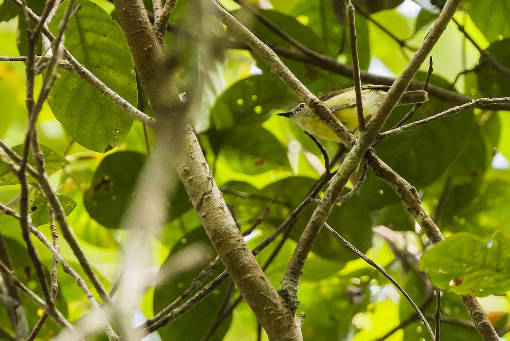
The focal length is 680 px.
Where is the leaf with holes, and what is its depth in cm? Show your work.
Location: (112, 187)
Edges: (96, 221), (130, 152)
Size in pixels = √((130 − 96)² + (221 − 152)²) = 77 px
True size ≈ 5.0 cm
Depth = focal length × true size / size in pixels = 680 × 5.0 / 77 = 44.2 cm
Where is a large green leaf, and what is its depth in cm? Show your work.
Location: (247, 123)
Edges: (242, 171), (257, 74)
Size in pixels = √((257 − 242)² + (171 − 74)²) = 98 px
True size ≈ 6.8 cm
Depth = focal length × true size / size in pixels = 680 × 6.8 / 98 = 47.2 cm
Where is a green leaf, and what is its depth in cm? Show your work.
Location: (290, 201)
Edges: (222, 186), (371, 239)
Size in pixels = √((371 − 222)² + (239 − 186)²) = 158 px
True size ≈ 10.4 cm
Depth = focal length × true size / size in pixels = 680 × 10.4 / 158 = 44.8 cm
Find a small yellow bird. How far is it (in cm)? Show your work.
Location: (347, 109)
Edges: (278, 115), (426, 91)
Size in pixels = √((426 − 278)² + (115 − 91)²) = 150 px
True size ≈ 10.7 cm
Depth = focal length × true size / size in pixels = 680 × 10.7 / 150 = 48.5 cm
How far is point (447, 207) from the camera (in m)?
0.485
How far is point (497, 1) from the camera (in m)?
0.480
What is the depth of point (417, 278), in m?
0.470
